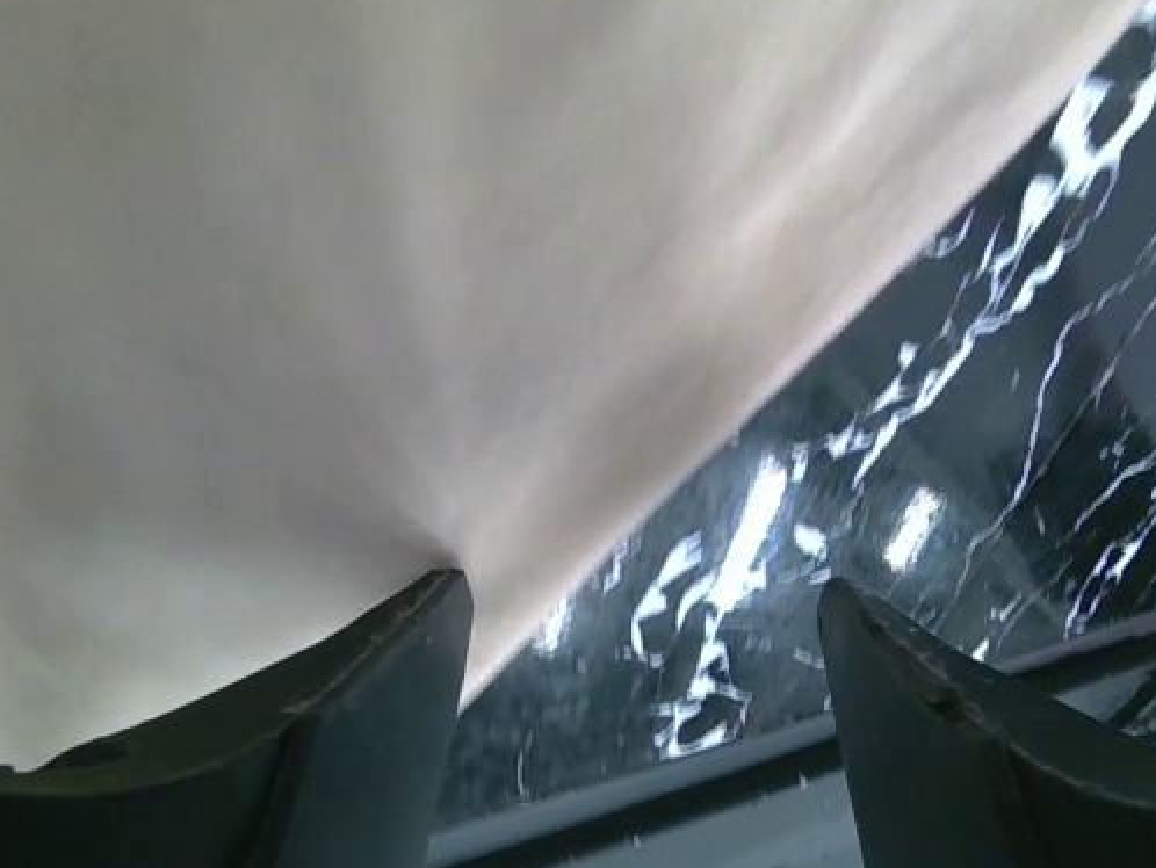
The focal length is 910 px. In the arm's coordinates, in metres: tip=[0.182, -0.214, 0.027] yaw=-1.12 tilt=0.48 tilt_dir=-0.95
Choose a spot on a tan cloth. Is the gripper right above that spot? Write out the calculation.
Tan cloth: at (358, 249)
Going straight down, the gripper lands at: (597, 522)
Offset right in the image ≈ -0.029 m
Offset up in the image ≈ 0.062 m
Image right, in the arm's axes = (cos(yaw), sin(yaw)) = (cos(-1.12), sin(-1.12)) = (0.436, -0.900)
Image up, in the arm's axes = (-sin(yaw), cos(yaw)) = (0.900, 0.436)
Move = offset right · image right + offset up · image up = -0.029 · (0.436, -0.900) + 0.062 · (0.900, 0.436) = (0.043, 0.053) m
Goal = tip + move = (0.182, -0.214) + (0.043, 0.053) = (0.225, -0.161) m
Length of the move = √(0.043² + 0.053²) = 0.068 m
Lined up (within 0.02 m)? 0.068 ≥ 0.02, so no
